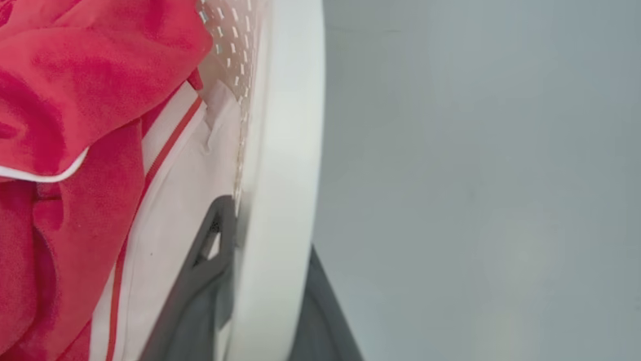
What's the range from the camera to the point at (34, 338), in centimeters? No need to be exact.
14 centimeters.

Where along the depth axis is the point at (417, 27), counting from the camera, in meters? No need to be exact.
0.22 meters.

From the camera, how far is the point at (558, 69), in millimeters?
232 millimeters.

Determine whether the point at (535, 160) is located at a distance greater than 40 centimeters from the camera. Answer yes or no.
No.

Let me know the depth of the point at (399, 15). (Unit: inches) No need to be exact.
9 inches.

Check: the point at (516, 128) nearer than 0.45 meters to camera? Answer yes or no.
Yes.

